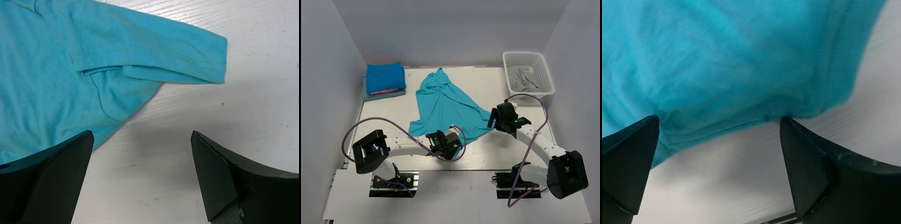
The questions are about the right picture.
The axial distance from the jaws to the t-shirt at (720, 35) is 30 millimeters.
